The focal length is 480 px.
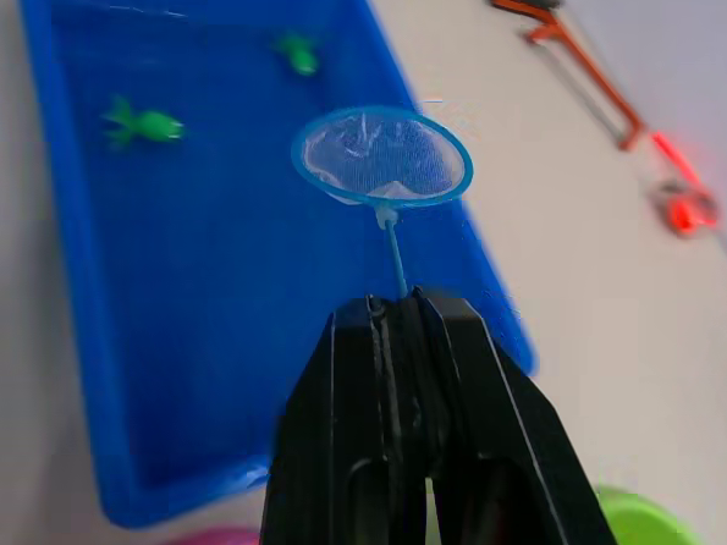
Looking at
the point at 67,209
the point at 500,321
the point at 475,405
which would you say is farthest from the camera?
the point at 500,321

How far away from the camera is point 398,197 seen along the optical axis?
0.622ft

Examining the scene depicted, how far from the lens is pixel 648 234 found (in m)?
0.487

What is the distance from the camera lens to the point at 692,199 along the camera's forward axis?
532mm

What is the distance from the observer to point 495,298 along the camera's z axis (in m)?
0.251

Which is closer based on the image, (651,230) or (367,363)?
(367,363)

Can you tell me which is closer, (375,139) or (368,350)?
(368,350)

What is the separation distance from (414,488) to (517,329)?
0.652 feet

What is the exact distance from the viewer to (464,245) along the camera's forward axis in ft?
0.865

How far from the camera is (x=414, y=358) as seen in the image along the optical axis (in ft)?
0.232

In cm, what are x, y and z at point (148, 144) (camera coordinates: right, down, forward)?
(-11.9, -7.0, 26.2)

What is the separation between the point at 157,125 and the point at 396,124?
13.7 cm

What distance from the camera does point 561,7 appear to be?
648 mm

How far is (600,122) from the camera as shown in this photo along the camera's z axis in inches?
21.68

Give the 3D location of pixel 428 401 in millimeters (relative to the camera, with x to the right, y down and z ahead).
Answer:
(9, 18, 65)

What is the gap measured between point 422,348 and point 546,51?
1.995 feet

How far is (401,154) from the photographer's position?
20.2 cm

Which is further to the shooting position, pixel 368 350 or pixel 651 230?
pixel 651 230

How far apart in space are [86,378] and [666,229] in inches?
21.71

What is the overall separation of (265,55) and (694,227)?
0.480 meters

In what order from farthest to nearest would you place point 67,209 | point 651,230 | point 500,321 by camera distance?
point 651,230 > point 500,321 > point 67,209

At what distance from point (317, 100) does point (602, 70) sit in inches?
18.81

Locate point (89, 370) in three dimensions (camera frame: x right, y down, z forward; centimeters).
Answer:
(-8.9, 3.2, 15.4)
